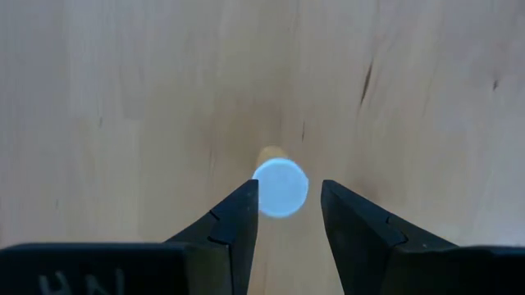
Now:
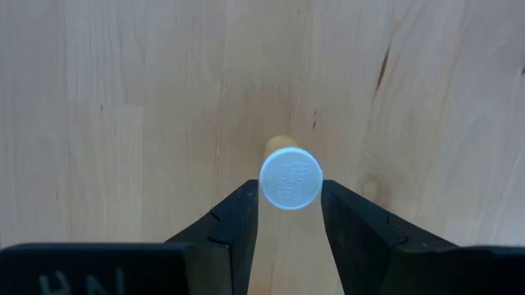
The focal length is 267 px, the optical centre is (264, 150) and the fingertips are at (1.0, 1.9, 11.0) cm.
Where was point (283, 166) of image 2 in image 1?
[271, 176]
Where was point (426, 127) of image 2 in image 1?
[407, 136]
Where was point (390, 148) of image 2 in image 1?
[375, 156]
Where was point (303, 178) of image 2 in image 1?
[291, 187]
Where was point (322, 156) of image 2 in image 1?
[311, 164]
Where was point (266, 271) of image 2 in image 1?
[258, 274]
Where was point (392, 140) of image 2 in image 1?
[376, 148]
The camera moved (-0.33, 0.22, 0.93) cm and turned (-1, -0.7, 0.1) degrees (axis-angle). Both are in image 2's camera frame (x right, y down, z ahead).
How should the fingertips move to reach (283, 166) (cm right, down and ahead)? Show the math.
Same point in image 1: (271, 176)
Lens distortion: small
Without the rotation = (271, 176) rotated by (1, 0.7, -0.1) degrees = (274, 171)
Shift in x = 274 - 283 = -9 px, too small to triangulate
Depth by eye: about 10.2 cm
Right of the camera = (x - centre x) * depth / focal length = (283 - 264) * 10.2 / 267 = 0.7 cm
Down from the camera = (y - centre y) * depth / focal length = (166 - 150) * 10.2 / 267 = 0.6 cm
Offset = (right, down, depth) - fingertips = (0.7, 0.6, 10.2) - (1.0, 1.9, 11.0) = (-0.3, -1.3, -0.8) cm
Between the fingers? maybe
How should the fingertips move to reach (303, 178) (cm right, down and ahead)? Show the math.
Same point in image 1: (291, 187)
Lens distortion: small
Without the rotation = (291, 187) rotated by (1, 0.7, -0.1) degrees = (294, 182)
Shift in x = 294 - 303 = -9 px, too small to triangulate
Depth by eye: about 10.2 cm
Right of the camera = (x - centre x) * depth / focal length = (303 - 264) * 10.2 / 267 = 1.5 cm
Down from the camera = (y - centre y) * depth / focal length = (178 - 150) * 10.2 / 267 = 1.1 cm
Offset = (right, down, depth) - fingertips = (1.5, 1.1, 10.2) - (1.0, 1.9, 11.0) = (0.5, -0.8, -0.8) cm
Between the fingers? maybe
